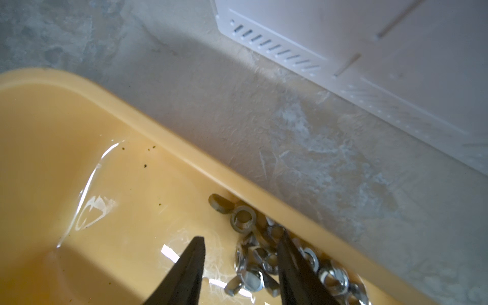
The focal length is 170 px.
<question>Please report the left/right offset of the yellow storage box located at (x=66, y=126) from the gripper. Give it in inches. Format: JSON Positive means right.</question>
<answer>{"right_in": -3.9}</answer>
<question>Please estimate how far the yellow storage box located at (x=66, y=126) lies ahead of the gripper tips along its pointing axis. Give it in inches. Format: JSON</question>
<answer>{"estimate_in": 1.2}</answer>
